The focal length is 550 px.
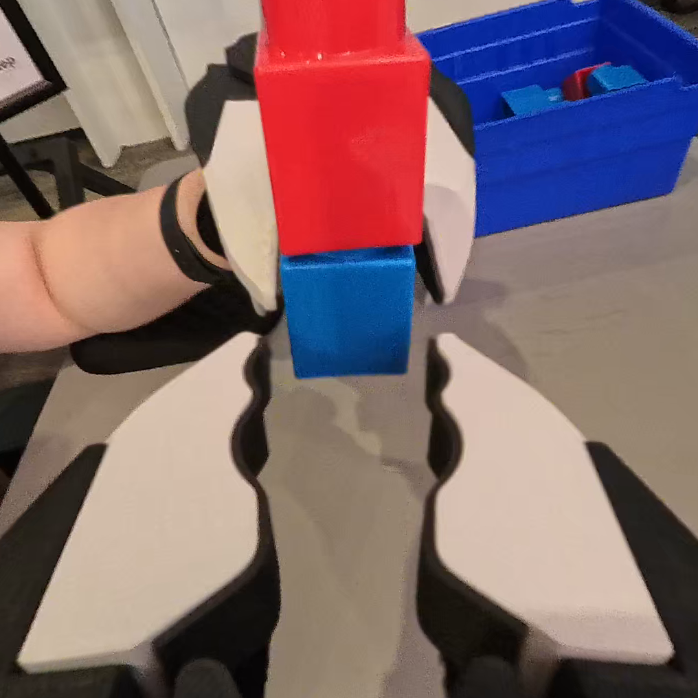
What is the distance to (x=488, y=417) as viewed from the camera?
0.099m

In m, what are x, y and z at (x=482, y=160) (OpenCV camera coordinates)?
(0.098, -0.137, 0.411)

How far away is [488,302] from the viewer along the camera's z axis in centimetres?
41.6

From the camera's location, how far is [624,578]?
7.0 centimetres

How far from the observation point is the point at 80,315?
423 mm

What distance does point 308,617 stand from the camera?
0.926ft

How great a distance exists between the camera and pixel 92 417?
0.421m

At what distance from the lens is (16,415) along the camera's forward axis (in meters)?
0.597

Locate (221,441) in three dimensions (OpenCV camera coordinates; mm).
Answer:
(-22, 16, 94)

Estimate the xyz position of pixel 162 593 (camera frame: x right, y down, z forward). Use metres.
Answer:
(-0.023, 0.031, 0.068)

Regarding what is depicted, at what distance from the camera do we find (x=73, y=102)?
7.813 ft

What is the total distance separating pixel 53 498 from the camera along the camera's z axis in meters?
0.082
